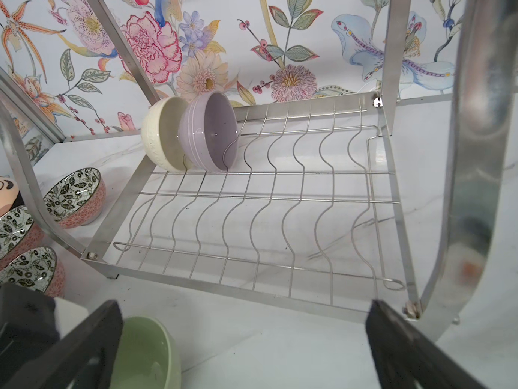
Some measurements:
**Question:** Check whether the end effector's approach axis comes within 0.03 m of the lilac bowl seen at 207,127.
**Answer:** no

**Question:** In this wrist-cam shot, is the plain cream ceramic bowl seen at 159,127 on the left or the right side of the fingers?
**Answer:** left

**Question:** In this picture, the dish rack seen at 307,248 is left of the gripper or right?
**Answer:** right

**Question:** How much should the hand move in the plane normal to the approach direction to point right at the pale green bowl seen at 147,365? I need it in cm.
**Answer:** left 9.6 cm and down 20.1 cm

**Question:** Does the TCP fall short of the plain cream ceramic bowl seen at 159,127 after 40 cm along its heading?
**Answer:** no

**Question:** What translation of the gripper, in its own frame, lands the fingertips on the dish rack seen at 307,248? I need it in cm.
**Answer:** right 8.4 cm, down 13.2 cm and forward 17.3 cm

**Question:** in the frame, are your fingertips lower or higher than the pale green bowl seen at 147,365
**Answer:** higher

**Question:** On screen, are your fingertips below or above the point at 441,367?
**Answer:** above

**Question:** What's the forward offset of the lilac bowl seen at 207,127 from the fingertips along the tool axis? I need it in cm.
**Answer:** 27.6 cm

